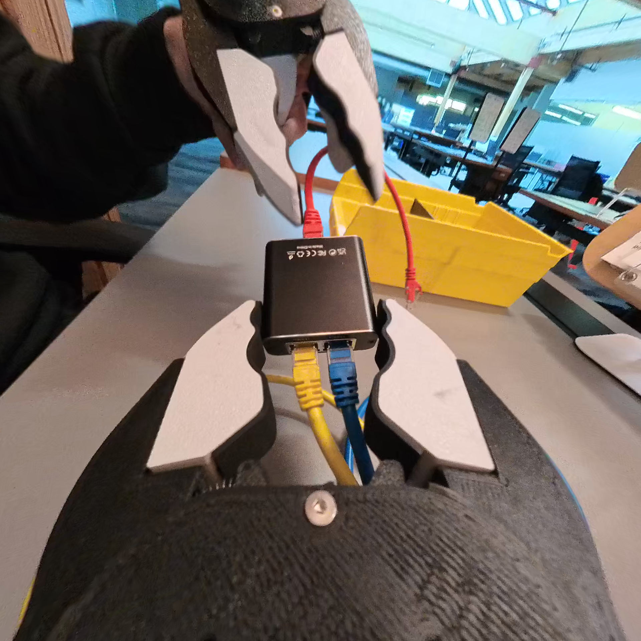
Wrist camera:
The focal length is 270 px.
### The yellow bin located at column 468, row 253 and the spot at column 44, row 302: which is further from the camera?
yellow bin located at column 468, row 253

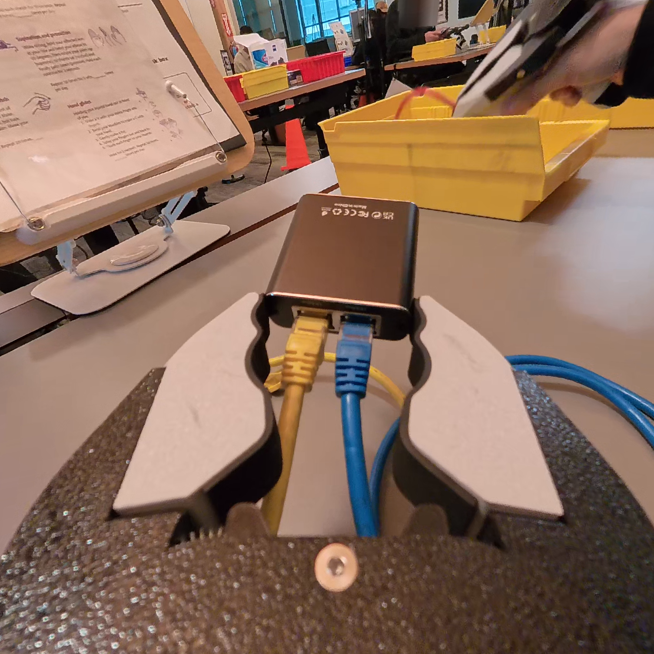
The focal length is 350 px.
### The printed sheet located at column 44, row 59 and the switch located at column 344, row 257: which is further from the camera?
printed sheet

